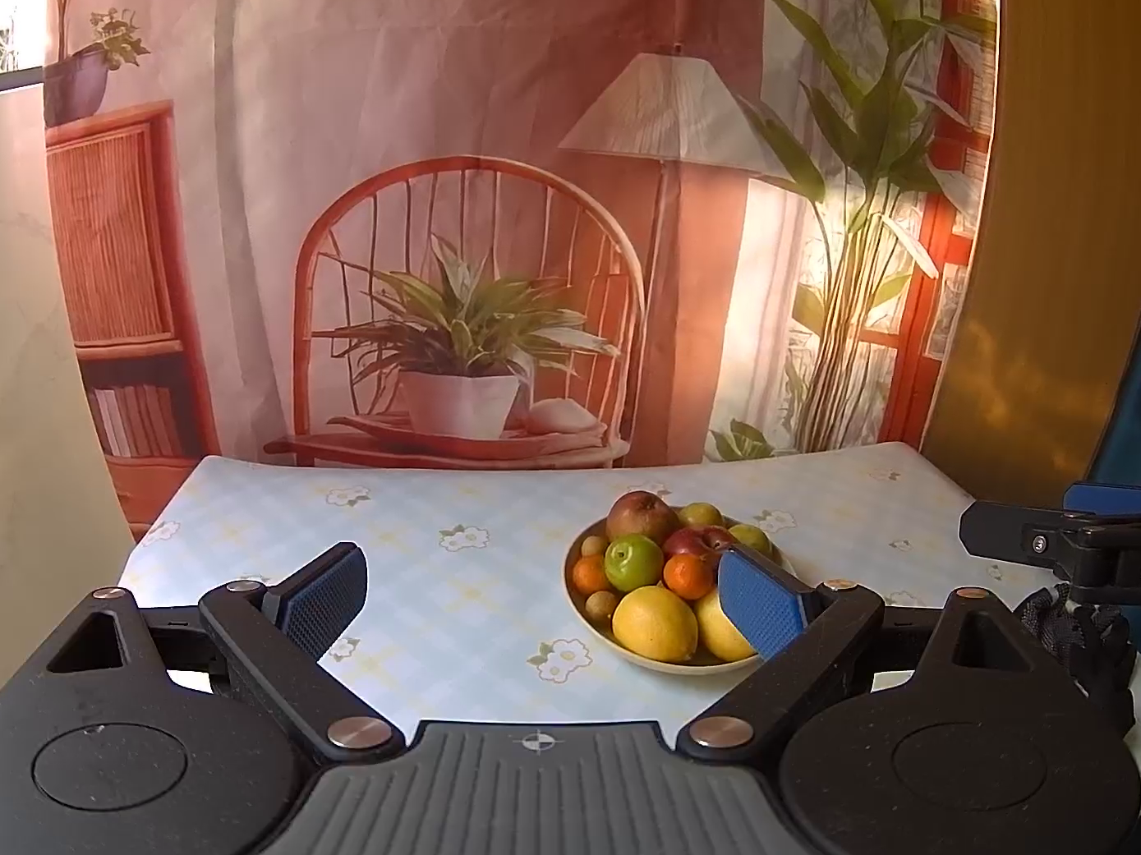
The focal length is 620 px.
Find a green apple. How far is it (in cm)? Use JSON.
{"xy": [636, 560], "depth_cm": 43.5}
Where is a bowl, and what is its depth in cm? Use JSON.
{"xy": [705, 664], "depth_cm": 40.5}
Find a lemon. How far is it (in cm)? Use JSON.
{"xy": [655, 623], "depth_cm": 39.5}
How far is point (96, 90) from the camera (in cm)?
49.4
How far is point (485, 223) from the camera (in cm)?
63.7
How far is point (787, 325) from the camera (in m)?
0.742
